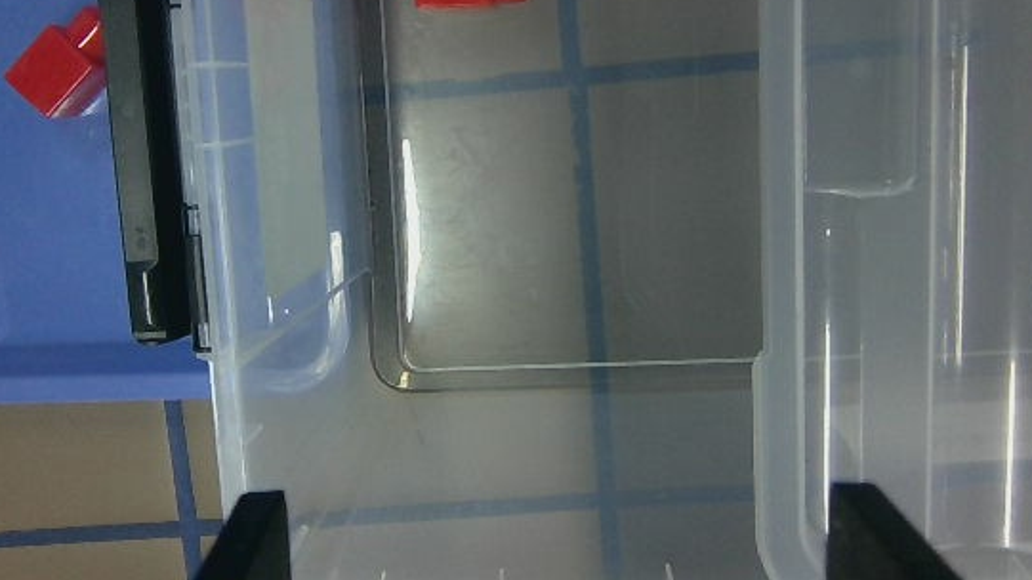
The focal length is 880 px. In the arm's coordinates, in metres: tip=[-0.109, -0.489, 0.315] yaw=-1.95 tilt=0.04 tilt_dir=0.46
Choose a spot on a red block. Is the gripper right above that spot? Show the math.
Red block: pixel (56, 71)
Going straight down, the gripper lands at: (529, 246)
Error right in the image ≈ -0.235 m
Error up in the image ≈ 0.095 m
Image right, in the arm's axes = (cos(yaw), sin(yaw)) = (cos(-1.95), sin(-1.95)) = (-0.370, -0.929)
Image up, in the arm's axes = (-sin(yaw), cos(yaw)) = (0.929, -0.370)
Move = error right × image right + error up × image up = -0.235 × (-0.370, -0.929) + 0.095 × (0.929, -0.370) = (0.175, 0.183) m
New position = tip + move = (-0.109, -0.489) + (0.175, 0.183) = (0.066, -0.306) m
Length of the move = √(0.175² + 0.183²) = 0.253 m
Lined up (within 0.02 m)? 0.253 ≥ 0.02, so no
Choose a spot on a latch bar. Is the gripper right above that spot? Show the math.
Latch bar: pixel (138, 111)
Going straight down, the gripper lands at: (529, 246)
Error right in the image ≈ -0.142 m
Error up in the image ≈ 0.074 m
Image right, in the arm's axes = (cos(yaw), sin(yaw)) = (cos(-1.95), sin(-1.95)) = (-0.370, -0.929)
Image up, in the arm's axes = (-sin(yaw), cos(yaw)) = (0.929, -0.370)
Move = error right × image right + error up × image up = -0.142 × (-0.370, -0.929) + 0.074 × (0.929, -0.370) = (0.121, 0.105) m
New position = tip + move = (-0.109, -0.489) + (0.121, 0.105) = (0.012, -0.384) m
Length of the move = √(0.121² + 0.105²) = 0.160 m
Lined up (within 0.02 m)? 0.160 ≥ 0.02, so no
